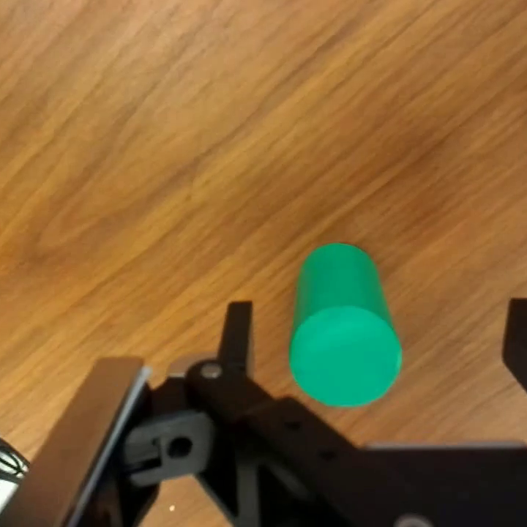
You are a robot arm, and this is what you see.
is the green cylinder near <343, 339> thinner than 1.9 in across
True or false? True.
How far does the camera sit from the green cylinder near <343, 339>? In inches, please. About 5.5 in.
